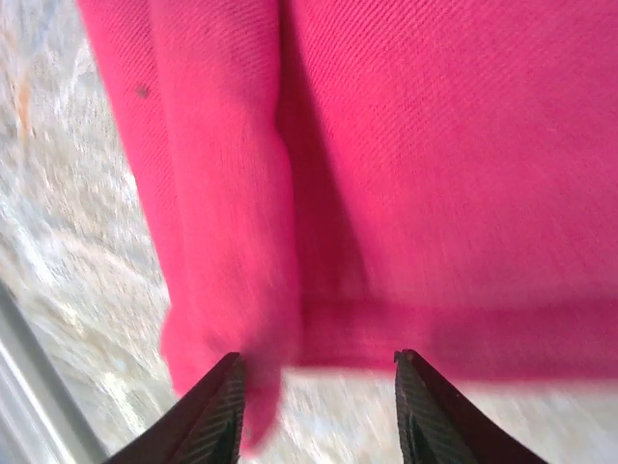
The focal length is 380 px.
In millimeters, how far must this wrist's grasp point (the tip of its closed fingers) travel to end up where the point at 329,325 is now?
21

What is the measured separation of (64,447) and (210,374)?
0.240m

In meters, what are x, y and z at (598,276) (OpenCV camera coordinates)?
(0.068, 0.010, 0.089)

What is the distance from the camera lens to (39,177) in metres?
0.186

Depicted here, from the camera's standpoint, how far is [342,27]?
8.8cm

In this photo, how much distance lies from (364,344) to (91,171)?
14.1cm

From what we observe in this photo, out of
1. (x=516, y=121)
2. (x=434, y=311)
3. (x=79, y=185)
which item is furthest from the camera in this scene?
(x=79, y=185)

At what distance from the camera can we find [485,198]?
9.2 centimetres

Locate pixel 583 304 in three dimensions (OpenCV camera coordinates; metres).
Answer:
(0.066, 0.017, 0.092)

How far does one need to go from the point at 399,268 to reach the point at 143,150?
84mm

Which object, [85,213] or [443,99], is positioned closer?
[443,99]

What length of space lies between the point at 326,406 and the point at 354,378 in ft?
0.063

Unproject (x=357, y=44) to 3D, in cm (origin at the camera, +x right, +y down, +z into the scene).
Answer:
(1.0, -4.4, 8.8)

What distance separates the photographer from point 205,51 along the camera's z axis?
86 millimetres

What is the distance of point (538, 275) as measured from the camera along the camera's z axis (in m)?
0.093

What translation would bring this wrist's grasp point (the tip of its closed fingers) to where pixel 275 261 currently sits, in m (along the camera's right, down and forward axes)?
(-0.012, -0.027, 0.004)

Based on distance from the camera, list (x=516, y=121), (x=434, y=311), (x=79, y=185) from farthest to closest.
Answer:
(x=79, y=185) → (x=434, y=311) → (x=516, y=121)

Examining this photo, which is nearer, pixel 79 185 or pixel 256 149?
pixel 256 149

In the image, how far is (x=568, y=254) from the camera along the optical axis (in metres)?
0.089

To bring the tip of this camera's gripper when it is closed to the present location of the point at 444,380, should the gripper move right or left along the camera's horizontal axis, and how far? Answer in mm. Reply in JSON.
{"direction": "right", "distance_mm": 24}

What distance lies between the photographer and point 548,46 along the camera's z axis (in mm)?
79

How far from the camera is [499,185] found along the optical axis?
0.295ft

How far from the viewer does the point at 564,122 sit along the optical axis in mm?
82

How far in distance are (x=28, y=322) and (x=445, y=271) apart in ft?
0.801

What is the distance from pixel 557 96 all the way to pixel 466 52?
0.021 m

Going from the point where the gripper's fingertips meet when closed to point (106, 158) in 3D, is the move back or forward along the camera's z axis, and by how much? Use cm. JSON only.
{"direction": "forward", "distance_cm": 6.8}
